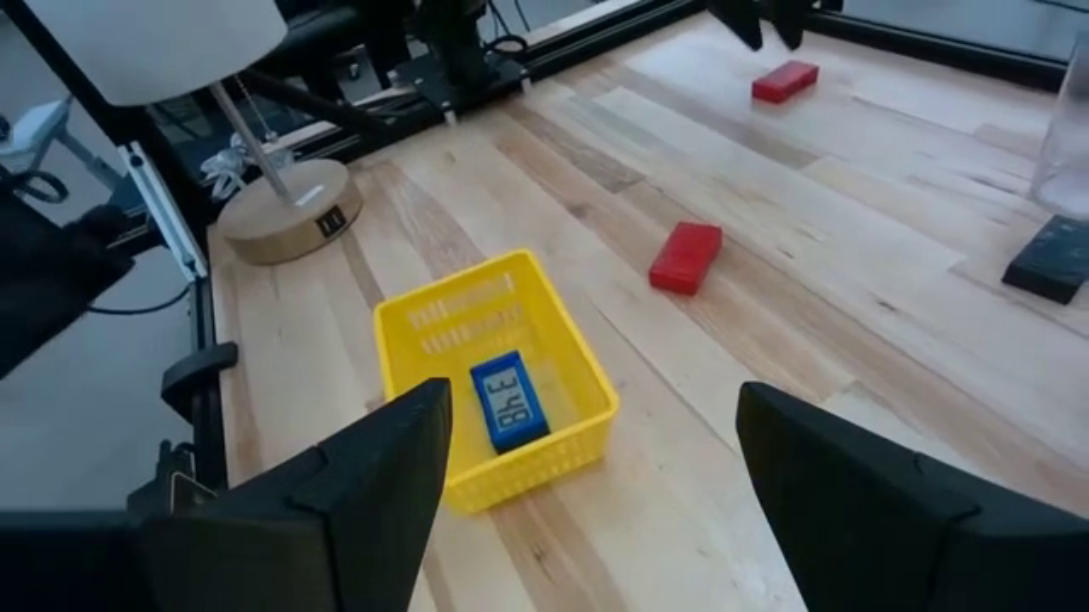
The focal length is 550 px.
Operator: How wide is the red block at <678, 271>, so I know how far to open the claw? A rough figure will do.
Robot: Close to 4 centimetres.
